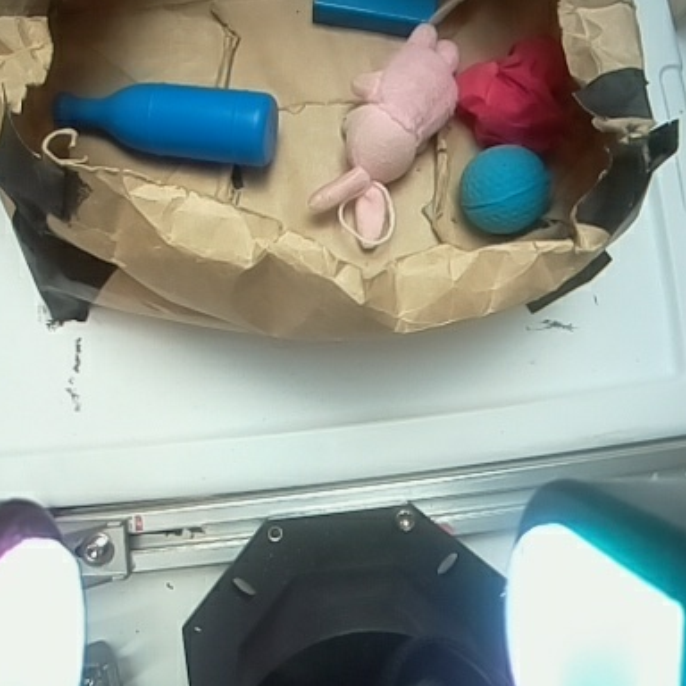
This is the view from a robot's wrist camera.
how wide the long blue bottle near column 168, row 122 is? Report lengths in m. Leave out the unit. 0.034
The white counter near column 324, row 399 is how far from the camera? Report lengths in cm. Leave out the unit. 28.0
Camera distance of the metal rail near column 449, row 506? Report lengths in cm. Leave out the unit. 27.6
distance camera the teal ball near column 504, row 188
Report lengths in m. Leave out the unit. 0.256
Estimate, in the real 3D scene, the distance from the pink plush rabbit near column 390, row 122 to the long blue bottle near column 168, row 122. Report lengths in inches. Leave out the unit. 4.0
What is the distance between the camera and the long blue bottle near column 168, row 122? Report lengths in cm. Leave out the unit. 26.9
